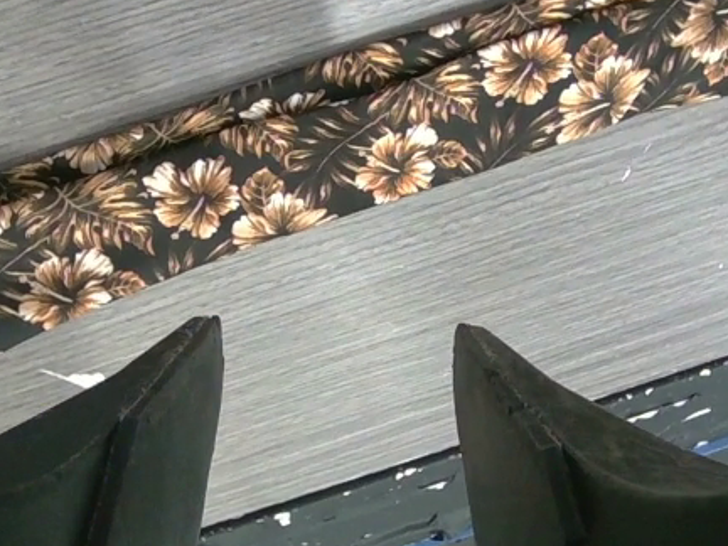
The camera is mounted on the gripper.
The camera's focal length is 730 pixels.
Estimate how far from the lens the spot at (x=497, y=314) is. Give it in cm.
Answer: 27.0 cm
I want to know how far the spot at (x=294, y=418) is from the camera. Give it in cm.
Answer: 27.8 cm
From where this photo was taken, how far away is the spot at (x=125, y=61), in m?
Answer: 0.178 m
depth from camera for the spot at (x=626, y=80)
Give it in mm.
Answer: 205 mm
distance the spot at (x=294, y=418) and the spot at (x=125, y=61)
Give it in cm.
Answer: 15.1 cm
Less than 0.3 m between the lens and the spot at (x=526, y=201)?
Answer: Yes
